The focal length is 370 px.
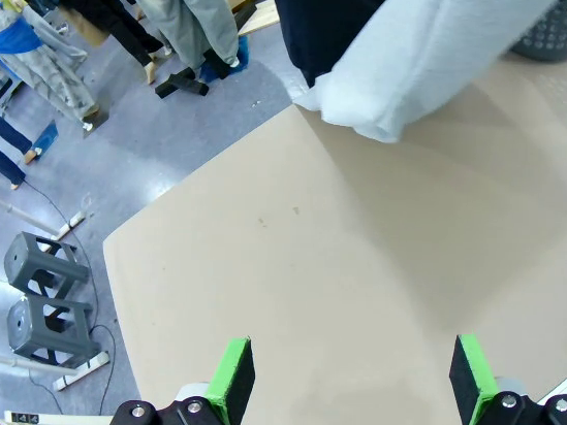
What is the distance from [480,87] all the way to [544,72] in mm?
122

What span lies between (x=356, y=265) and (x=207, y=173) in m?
0.306

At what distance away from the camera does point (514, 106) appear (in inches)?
18.24

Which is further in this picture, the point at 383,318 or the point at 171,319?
the point at 171,319

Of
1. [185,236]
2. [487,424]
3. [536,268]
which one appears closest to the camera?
[487,424]

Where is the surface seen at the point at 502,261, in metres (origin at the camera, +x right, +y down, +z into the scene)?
(0.266, 0.059, 0.399)

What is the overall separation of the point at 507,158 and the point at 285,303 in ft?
1.185

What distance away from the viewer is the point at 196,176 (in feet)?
2.078

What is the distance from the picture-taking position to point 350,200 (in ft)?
1.655

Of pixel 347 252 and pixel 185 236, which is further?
pixel 185 236

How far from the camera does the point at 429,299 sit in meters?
0.417

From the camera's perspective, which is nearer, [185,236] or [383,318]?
[383,318]

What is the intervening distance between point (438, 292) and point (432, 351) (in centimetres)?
7.1

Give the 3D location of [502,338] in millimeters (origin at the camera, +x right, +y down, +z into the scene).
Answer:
(254, 147, 366)

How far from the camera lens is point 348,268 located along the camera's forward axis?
46.9 cm

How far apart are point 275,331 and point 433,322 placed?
0.200 m

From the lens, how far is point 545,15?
0.390 metres

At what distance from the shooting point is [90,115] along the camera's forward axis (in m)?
2.192

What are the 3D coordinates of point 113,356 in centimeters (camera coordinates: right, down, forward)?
(-70.0, 58.8, 134.7)

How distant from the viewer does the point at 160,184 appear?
1.698 meters

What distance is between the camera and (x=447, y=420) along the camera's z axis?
35.3 centimetres

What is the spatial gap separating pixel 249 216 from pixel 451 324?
32.4cm

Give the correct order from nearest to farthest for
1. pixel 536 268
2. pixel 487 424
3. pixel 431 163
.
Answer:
pixel 487 424 → pixel 536 268 → pixel 431 163
